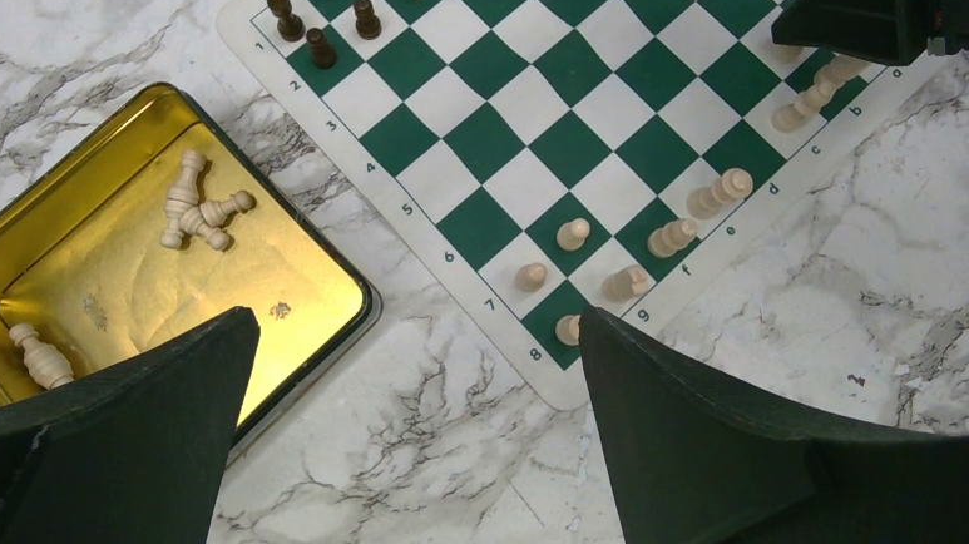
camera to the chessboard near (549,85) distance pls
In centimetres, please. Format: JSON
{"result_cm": 33.4}
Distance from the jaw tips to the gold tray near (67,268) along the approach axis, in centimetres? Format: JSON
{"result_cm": 11.8}
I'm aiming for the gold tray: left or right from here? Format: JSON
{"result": "left"}
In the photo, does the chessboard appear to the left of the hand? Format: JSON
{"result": false}
